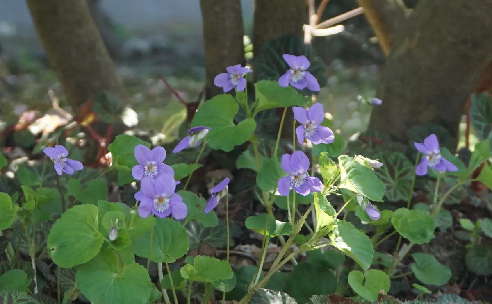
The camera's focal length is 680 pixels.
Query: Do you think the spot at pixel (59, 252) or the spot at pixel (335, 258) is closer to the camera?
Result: spot at pixel (59, 252)
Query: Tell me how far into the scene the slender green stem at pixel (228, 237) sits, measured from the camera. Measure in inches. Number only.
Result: 11.2
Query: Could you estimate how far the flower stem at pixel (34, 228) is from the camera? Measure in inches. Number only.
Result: 11.2
